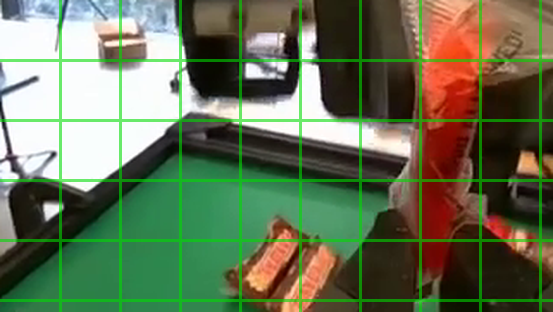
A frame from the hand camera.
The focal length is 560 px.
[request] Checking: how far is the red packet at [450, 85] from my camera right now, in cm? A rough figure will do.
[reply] 9
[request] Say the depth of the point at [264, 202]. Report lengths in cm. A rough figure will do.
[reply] 58
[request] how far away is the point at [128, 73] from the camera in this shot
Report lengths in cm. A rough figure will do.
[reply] 332
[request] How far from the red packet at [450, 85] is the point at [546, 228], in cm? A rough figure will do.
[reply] 52
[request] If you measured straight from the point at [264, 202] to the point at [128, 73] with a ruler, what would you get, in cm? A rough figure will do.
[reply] 291
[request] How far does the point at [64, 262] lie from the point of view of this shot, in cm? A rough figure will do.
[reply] 50
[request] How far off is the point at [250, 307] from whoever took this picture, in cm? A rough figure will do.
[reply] 45
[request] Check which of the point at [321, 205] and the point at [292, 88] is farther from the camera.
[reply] point at [321, 205]
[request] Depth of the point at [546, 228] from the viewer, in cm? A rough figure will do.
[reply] 54
